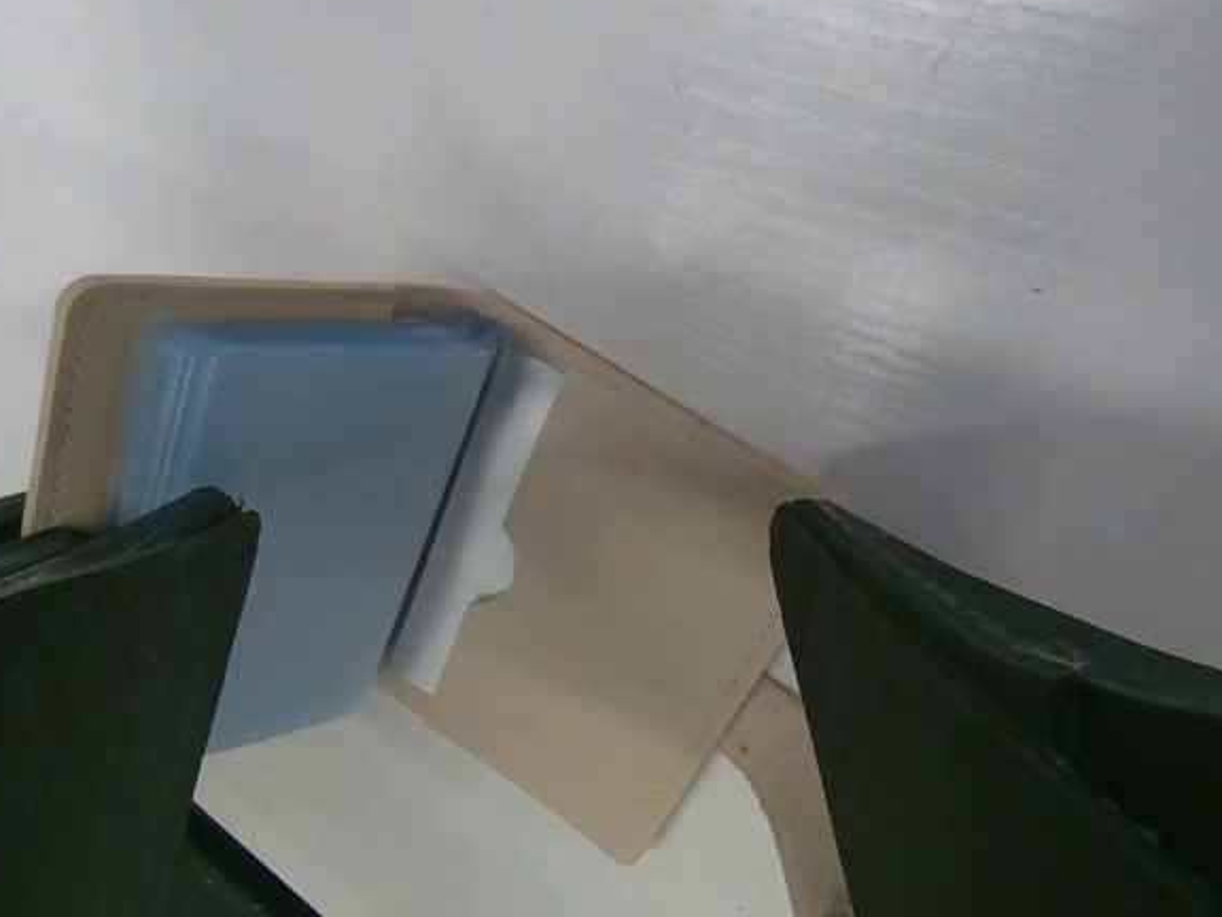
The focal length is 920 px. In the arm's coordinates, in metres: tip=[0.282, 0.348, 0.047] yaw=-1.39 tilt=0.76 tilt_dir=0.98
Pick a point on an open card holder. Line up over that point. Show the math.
Open card holder: pixel (629, 599)
Spot straight below the gripper: (615, 444)
Gap right in the picture: about 0.005 m
Gap up in the picture: about -0.033 m
Picture right, in the arm's axes = (cos(yaw), sin(yaw)) = (cos(-1.39), sin(-1.39)) = (0.180, -0.984)
Picture up, in the arm's axes = (-sin(yaw), cos(yaw)) = (0.984, 0.180)
Move = gap right * picture right + gap up * picture up = 0.005 * (0.180, -0.984) + (-0.033) * (0.984, 0.180) = (-0.032, -0.011) m
Goal = tip + move = (0.282, 0.348) + (-0.032, -0.011) = (0.250, 0.337) m
Length of the move = sqrt((-0.032)^2 + (-0.011)^2) = 0.034 m
Already lined up (within 0.02 m)? 0.034 >= 0.02, so no
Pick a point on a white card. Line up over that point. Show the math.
White card: pixel (497, 504)
Spot straight below the gripper: (615, 444)
Gap right in the picture: about -0.027 m
Gap up in the picture: about -0.021 m
Picture right, in the arm's axes = (cos(yaw), sin(yaw)) = (cos(-1.39), sin(-1.39)) = (0.180, -0.984)
Picture up, in the arm's axes = (-sin(yaw), cos(yaw)) = (0.984, 0.180)
Move = gap right * picture right + gap up * picture up = -0.027 * (0.180, -0.984) + (-0.021) * (0.984, 0.180) = (-0.026, 0.023) m
Goal = tip + move = (0.282, 0.348) + (-0.026, 0.023) = (0.256, 0.371) m
Length of the move = sqrt((-0.026)^2 + 0.023^2) = 0.035 m
Already lined up (within 0.02 m)? 0.035 >= 0.02, so no
